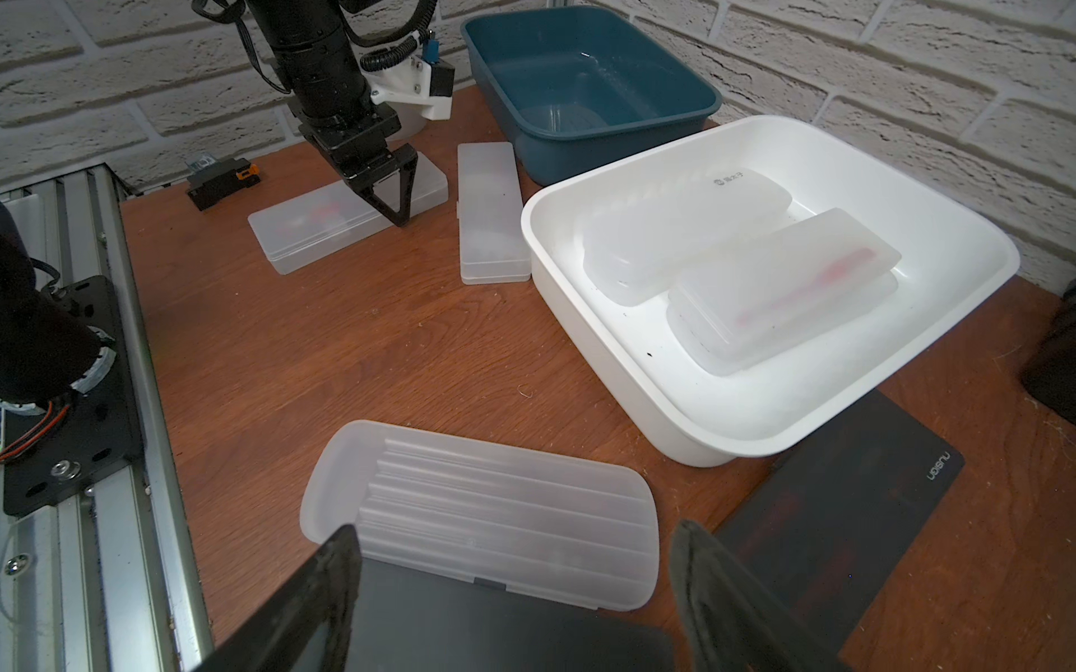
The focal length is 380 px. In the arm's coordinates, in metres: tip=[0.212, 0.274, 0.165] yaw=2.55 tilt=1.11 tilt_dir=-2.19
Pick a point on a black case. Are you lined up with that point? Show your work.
Black case: pixel (494, 617)
Spot straight below the gripper: (510, 593)
Offset right in the picture ≈ -0.008 m
Offset up in the picture ≈ -0.009 m
Picture right, in the arm's axes = (cos(yaw), sin(yaw)) = (cos(2.55), sin(2.55)) = (-0.830, 0.558)
Picture up, in the arm's axes = (-sin(yaw), cos(yaw)) = (-0.558, -0.830)
Move = offset right * picture right + offset up * picture up = -0.008 * (-0.830, 0.558) + (-0.009) * (-0.558, -0.830) = (0.012, 0.003) m
Goal = tip + move = (0.212, 0.274) + (0.012, 0.003) = (0.224, 0.277) m
Distance to move = sqrt(0.012^2 + 0.003^2) = 0.012 m
Lined up (within 0.02 m)? 0.012 < 0.02, so yes
